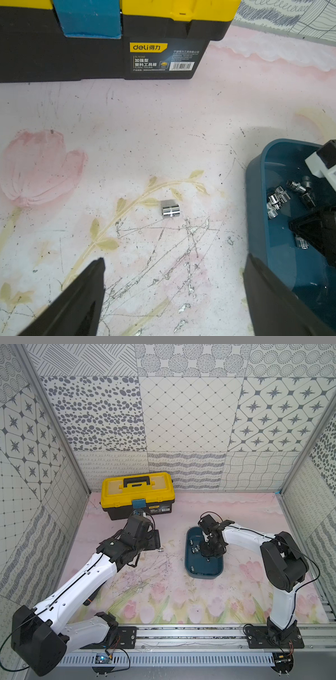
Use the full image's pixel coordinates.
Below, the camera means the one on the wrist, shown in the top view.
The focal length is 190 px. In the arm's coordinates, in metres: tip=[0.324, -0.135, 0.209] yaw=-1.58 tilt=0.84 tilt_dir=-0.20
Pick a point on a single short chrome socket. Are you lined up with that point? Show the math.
Single short chrome socket: at (170, 209)
Spot straight below the gripper: (148, 249)
Gap right in the picture ~ 0.030 m
Gap up in the picture ~ 0.051 m
Picture right, in the arm's axes = (cos(yaw), sin(yaw)) = (cos(-1.58), sin(-1.58)) = (-0.009, -1.000)
Picture up, in the arm's axes = (-sin(yaw), cos(yaw)) = (1.000, -0.009)
Move = gap right * picture right + gap up * picture up = 0.030 * (-0.009, -1.000) + 0.051 * (1.000, -0.009) = (0.051, -0.030) m
Goal = tip + move = (0.324, -0.135) + (0.051, -0.030) = (0.375, -0.165) m
Distance to move = sqrt(0.051**2 + (-0.030)**2) = 0.059 m
Lined up (within 0.02 m)? 0.059 >= 0.02, so no
